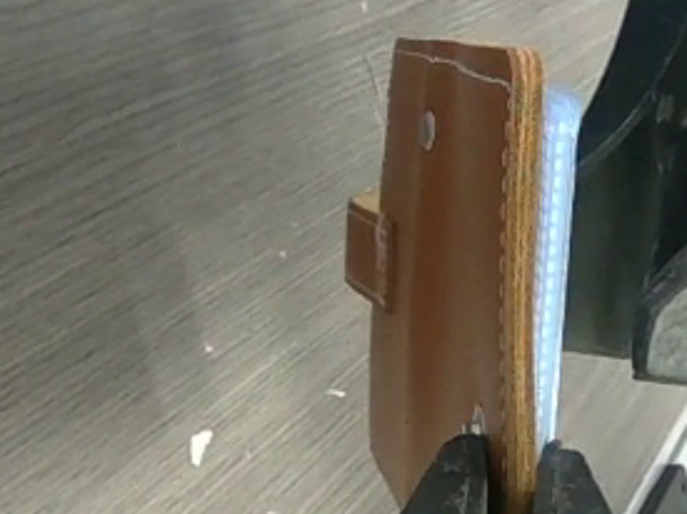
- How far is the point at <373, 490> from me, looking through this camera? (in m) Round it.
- It's roughly 0.37 meters from the lens.
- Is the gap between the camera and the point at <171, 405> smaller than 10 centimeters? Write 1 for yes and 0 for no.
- 0
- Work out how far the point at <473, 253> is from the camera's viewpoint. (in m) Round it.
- 0.13 meters or so.
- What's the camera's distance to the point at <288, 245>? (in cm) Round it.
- It's 34 centimeters away.
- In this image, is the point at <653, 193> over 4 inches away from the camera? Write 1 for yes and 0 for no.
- 1
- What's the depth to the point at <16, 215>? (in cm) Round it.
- The depth is 26 centimeters.
